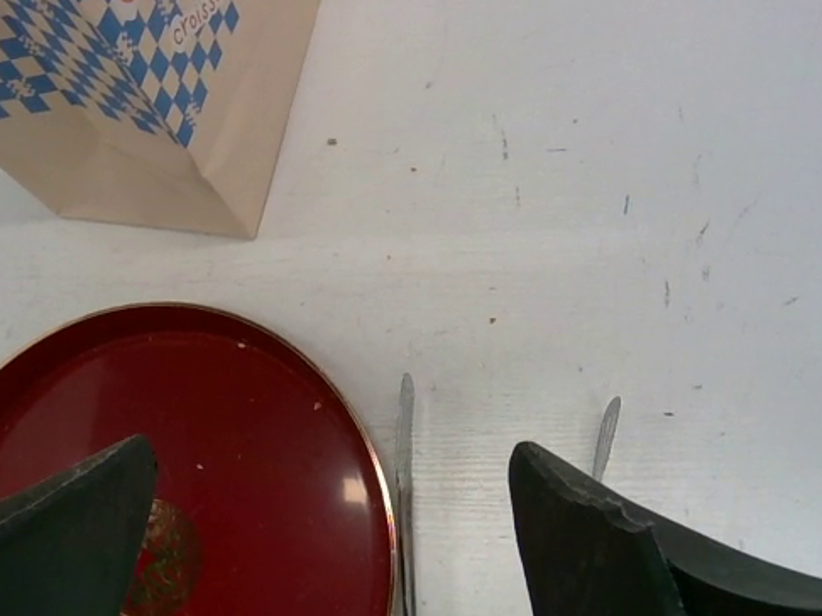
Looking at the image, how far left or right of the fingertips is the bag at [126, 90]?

100 mm left

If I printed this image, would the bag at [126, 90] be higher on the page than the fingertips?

yes

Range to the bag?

299 mm

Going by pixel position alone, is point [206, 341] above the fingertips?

yes

